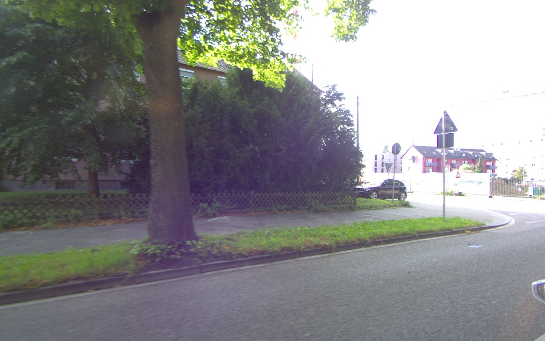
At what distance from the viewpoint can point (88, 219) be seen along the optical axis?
732 centimetres

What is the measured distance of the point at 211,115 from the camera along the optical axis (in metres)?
11.3

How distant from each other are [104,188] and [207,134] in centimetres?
1176

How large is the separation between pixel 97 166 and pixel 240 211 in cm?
462

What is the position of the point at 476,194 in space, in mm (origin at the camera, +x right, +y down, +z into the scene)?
(17072, 1794, 23657)

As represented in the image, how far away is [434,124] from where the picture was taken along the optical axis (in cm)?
943

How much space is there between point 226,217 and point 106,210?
3.77 m

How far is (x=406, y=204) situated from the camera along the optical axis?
13.5 m

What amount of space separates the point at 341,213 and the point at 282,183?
2.79 metres

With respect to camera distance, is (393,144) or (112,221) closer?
(112,221)

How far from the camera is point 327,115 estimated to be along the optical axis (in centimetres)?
1252

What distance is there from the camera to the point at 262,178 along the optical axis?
36.6 ft

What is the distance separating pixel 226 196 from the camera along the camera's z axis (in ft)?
31.1

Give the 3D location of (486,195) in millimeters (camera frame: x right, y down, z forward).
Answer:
(17596, 1804, 23146)

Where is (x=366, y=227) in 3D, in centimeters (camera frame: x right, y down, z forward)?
(243, 140, 742)

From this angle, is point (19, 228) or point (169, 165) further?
point (19, 228)

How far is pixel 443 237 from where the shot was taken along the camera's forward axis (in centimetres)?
712

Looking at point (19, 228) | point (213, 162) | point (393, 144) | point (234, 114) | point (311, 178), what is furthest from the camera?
point (393, 144)

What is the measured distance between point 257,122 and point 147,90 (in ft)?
25.4

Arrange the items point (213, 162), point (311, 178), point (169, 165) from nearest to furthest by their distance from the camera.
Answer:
1. point (169, 165)
2. point (213, 162)
3. point (311, 178)

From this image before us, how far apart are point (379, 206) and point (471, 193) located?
695 inches

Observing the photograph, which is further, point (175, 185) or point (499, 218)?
point (499, 218)

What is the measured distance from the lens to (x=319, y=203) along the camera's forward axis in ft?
35.6
